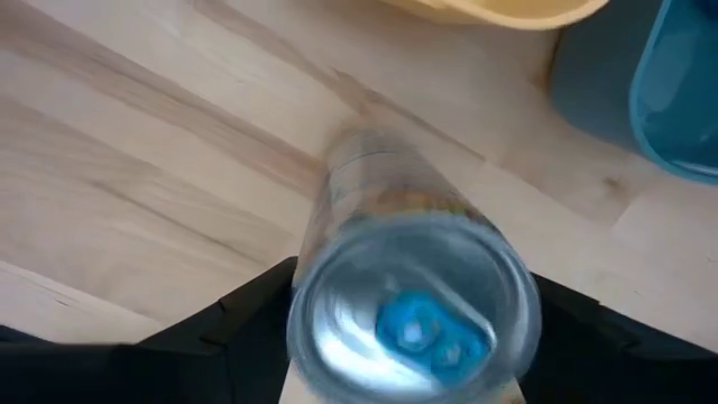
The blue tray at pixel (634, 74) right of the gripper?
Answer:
Yes
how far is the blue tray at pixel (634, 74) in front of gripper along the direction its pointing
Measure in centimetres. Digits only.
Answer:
3.6
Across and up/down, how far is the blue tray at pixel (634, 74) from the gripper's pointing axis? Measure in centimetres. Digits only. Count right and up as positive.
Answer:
[8.3, 5.4]
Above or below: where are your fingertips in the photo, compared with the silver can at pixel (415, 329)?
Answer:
Above
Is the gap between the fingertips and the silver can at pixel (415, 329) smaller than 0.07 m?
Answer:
Yes
